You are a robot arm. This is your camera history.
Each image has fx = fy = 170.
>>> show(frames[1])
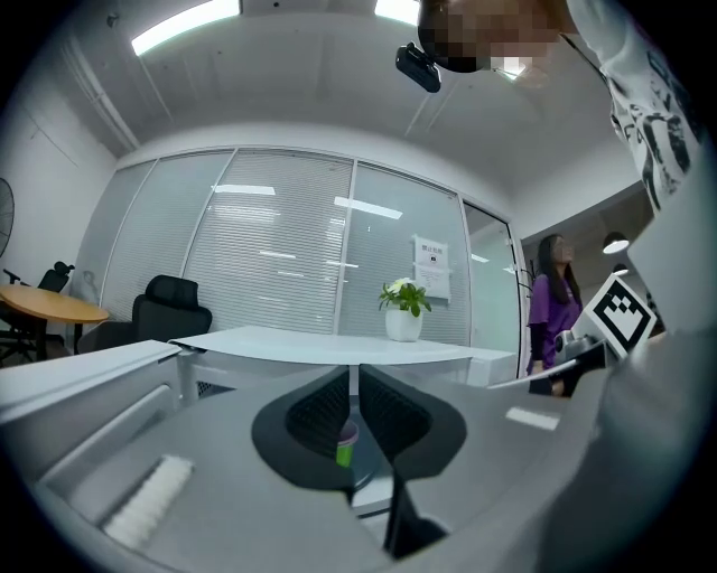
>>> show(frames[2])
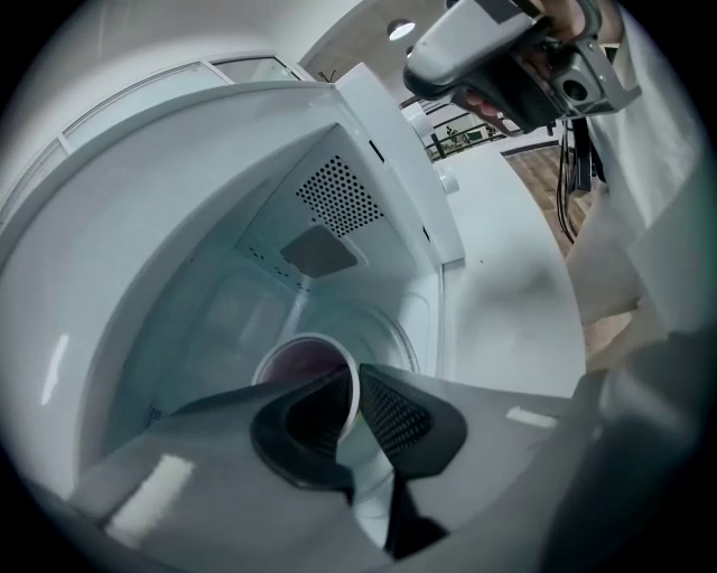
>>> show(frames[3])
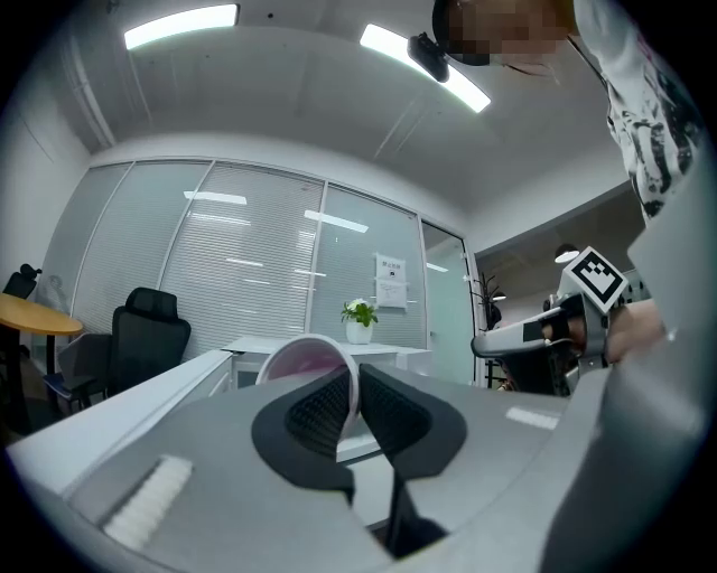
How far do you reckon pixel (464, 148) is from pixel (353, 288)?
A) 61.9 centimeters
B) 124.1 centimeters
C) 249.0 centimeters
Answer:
C
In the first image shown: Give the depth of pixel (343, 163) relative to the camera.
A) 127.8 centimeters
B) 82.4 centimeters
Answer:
A
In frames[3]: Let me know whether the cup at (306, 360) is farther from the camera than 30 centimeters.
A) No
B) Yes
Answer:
A
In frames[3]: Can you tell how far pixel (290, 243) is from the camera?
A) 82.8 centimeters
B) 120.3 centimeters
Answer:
B
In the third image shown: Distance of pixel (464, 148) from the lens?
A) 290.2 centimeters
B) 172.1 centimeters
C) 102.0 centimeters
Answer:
B
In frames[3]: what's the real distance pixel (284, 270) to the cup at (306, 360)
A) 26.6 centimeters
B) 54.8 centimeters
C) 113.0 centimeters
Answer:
C
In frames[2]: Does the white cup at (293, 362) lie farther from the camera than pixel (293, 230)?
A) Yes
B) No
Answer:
B
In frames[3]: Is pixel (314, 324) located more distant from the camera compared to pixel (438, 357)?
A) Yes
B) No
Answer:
B
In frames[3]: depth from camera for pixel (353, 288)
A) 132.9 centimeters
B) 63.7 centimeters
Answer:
A
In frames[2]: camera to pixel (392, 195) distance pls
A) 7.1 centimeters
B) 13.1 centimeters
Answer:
B
